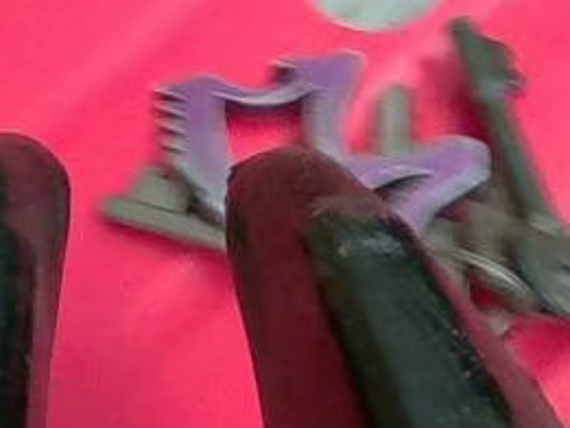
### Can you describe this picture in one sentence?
Two dark red gripper fingers with black pads are above a bright pink surface with a purple toothed piece, some dark grey pieces and part of a pale round object on it.

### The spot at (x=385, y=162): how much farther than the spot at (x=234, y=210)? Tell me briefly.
Depth difference is 57mm.

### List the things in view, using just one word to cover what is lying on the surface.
Pieces

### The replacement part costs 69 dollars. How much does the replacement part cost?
The replacement part costs 69 dollars.

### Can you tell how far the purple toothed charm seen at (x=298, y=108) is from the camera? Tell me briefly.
Maybe 178mm.

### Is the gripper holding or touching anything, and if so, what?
The gripper doesn't appear to be holding anything, and it isn't clear whether it is touching anything.

